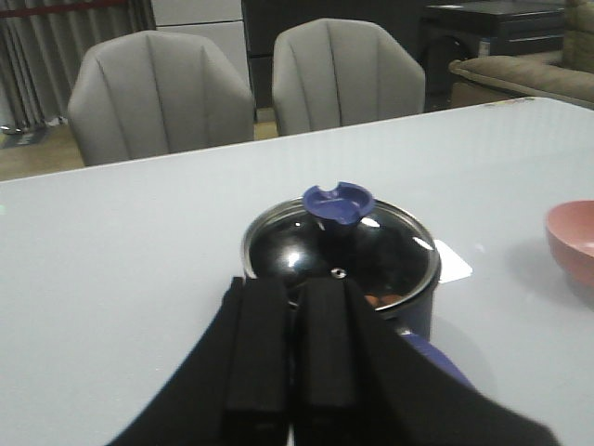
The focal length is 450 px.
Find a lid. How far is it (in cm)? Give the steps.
Pixel: (366, 250)
Opposite edges: (251, 225), (439, 259)
Size in pixels = √((439 − 251)² + (259 − 225)²) = 191 px
True size ≈ 17.2 cm
Depth = focal length × true size ÷ size in pixels = 450 × 17.2 ÷ 191 = 40.5 cm
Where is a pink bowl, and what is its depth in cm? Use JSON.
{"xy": [570, 220], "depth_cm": 50.7}
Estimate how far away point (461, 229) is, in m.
0.581
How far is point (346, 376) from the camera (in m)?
0.085
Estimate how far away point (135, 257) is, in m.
0.571
